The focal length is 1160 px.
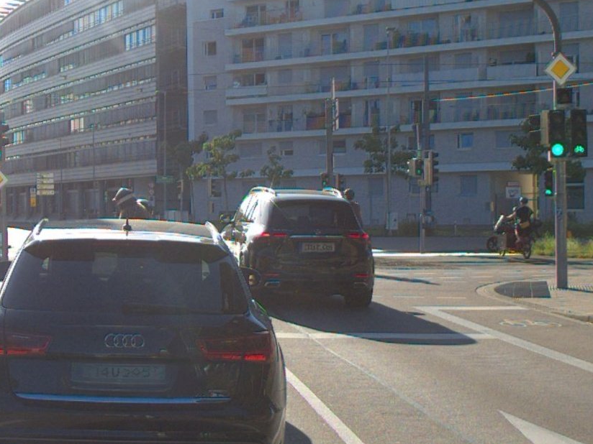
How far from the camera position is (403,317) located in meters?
16.6

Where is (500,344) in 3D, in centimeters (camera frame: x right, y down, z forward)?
(233, 135, 1378)

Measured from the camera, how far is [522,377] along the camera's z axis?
1109 cm

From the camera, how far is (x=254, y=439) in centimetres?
604

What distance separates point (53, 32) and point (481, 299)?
26.4 ft

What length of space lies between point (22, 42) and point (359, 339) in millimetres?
7708

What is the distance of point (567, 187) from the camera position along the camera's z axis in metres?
73.6

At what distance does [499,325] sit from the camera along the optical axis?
1575cm

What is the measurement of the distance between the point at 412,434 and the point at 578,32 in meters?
77.7

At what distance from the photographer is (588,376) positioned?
11.3m

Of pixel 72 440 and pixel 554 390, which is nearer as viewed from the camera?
pixel 72 440

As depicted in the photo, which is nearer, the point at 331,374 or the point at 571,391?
the point at 571,391

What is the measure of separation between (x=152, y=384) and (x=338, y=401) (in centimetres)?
373

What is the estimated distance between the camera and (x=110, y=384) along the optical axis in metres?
5.88

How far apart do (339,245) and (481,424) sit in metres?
8.58

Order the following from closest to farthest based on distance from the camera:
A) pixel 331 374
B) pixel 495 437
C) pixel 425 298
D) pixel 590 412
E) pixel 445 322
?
pixel 495 437 → pixel 590 412 → pixel 331 374 → pixel 445 322 → pixel 425 298

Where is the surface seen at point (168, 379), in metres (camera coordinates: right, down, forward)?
(-0.65, 0.77, 5.89)

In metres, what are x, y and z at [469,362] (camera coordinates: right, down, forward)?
(1.74, 1.36, 12.10)

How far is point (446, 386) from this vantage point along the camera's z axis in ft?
33.9

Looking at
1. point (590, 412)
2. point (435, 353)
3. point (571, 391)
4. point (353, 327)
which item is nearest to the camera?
point (590, 412)

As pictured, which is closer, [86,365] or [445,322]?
[86,365]

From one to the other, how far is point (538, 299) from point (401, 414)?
1080 cm

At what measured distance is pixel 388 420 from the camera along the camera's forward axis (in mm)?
8757
